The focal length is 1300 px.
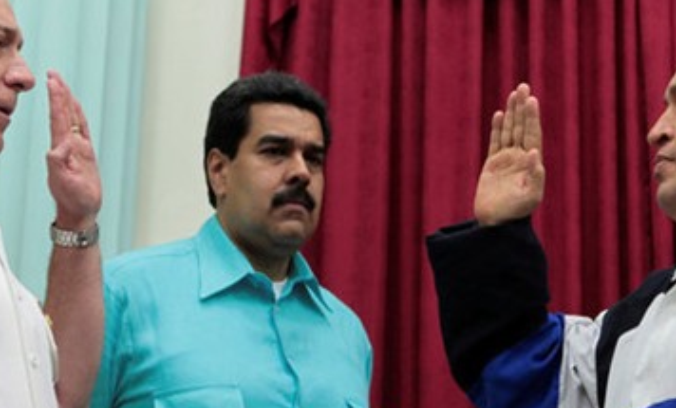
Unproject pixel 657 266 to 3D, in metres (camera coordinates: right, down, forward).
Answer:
(0.71, 0.14, 2.90)

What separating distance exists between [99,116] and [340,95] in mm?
634

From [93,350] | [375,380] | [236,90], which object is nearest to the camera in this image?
[93,350]

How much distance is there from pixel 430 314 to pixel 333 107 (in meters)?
0.56

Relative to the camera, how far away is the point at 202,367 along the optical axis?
84.7 inches

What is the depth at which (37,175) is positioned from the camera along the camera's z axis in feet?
10.8

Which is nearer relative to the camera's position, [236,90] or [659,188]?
[659,188]

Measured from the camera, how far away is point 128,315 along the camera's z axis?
2206mm

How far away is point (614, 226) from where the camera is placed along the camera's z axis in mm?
2942

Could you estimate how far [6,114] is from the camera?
178 cm

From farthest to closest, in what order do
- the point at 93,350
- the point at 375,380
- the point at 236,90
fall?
the point at 375,380 → the point at 236,90 → the point at 93,350

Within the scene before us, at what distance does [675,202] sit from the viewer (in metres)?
2.01

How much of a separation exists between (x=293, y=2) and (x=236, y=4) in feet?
0.72

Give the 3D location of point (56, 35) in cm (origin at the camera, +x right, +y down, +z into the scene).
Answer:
(-73, -44, 336)

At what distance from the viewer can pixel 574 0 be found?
3.09 metres

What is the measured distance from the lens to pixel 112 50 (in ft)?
11.2

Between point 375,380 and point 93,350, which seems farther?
point 375,380

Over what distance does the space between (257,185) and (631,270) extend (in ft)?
3.19

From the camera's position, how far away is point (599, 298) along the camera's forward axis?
296 cm

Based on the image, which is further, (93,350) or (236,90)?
(236,90)

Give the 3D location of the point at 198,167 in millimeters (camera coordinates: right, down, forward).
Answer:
(-364, -94, 3379)

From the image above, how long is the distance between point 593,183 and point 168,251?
1137mm

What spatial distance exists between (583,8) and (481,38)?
25 centimetres
